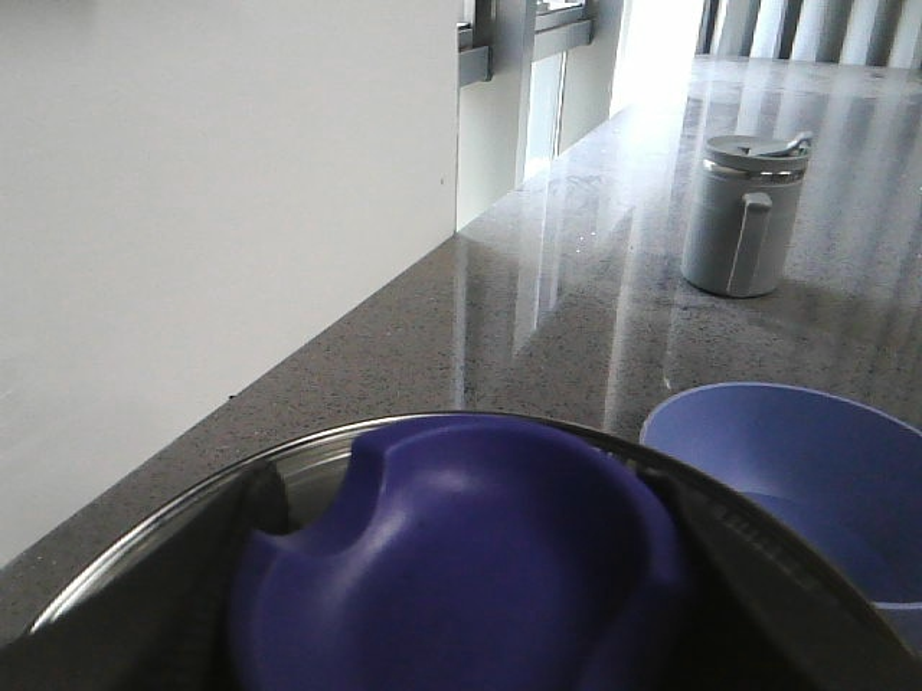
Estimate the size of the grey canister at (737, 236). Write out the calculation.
True size ≈ 14.3 cm
Edge pixels: (725, 294), (759, 136)
Size in the image = √((759 - 725)² + (294 - 136)²) = 162 px
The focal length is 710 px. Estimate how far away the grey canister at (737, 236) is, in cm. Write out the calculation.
Depth = focal length · true size / size in the image = 710 · 14.3 / 162 = 62.7 cm
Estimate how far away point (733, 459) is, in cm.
38.9
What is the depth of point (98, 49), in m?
0.32
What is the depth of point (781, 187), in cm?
58.0
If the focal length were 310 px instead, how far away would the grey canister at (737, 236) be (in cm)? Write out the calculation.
Depth = focal length · true size / size in the image = 310 · 14.3 / 162 = 27.4 cm
